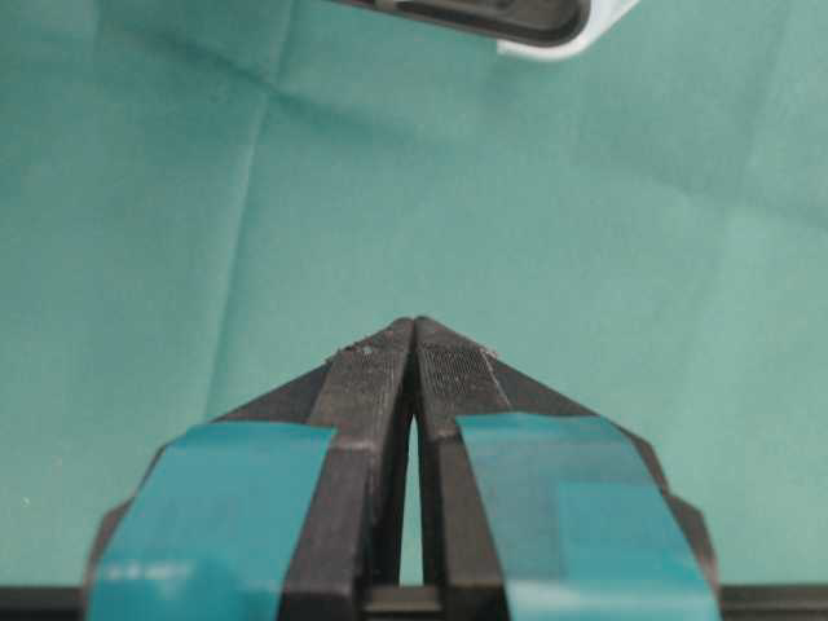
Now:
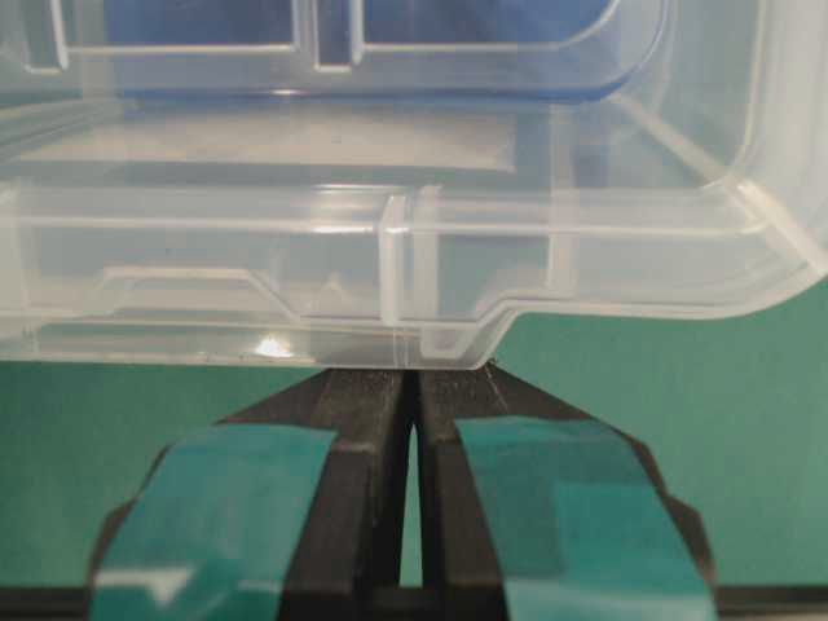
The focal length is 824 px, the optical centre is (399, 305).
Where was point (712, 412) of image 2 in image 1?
[600, 331]
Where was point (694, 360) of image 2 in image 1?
[593, 275]
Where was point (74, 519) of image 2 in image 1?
out of view
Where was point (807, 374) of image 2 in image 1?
[694, 310]
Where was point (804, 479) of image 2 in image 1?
[674, 416]
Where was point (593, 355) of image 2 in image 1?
[501, 251]
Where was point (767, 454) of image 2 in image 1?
[644, 384]
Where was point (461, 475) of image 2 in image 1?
on the gripper
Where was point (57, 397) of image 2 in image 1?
out of view
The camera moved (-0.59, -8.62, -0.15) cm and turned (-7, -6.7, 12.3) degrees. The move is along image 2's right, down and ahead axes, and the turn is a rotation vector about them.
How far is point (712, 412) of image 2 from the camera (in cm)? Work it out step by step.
Same point in image 1: (600, 331)
Lens distortion: small
With the camera's turn undone = (600, 331) rotated by (7, 6.7, -12.3) degrees = (697, 174)
Shift in y = 174 - 412 = -238 px
Pixels from centre = 174 - 305 = -131 px
Depth = (focal length * move down - pixels from centre * move ahead) / shift = (824 * (-8.62) - (-131) * (-0.15)) / (-238) = (-7102.88 - 19.65) / (-238) = -7122.53 / (-238) = 29.9 cm
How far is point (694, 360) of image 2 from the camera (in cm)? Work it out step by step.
Same point in image 1: (593, 275)
Lens distortion: small
With the camera's turn undone = (593, 275) rotated by (7, 6.7, -12.3) degrees = (679, 117)
Shift in y = 117 - 360 = -243 px
Pixels from centre = 117 - 305 = -188 px
Depth = (focal length * move down - pixels from centre * move ahead) / shift = (824 * (-8.62) - (-188) * (-0.15)) / (-243) = (-7102.88 - 28.2) / (-243) = -7131.08 / (-243) = 29.3 cm
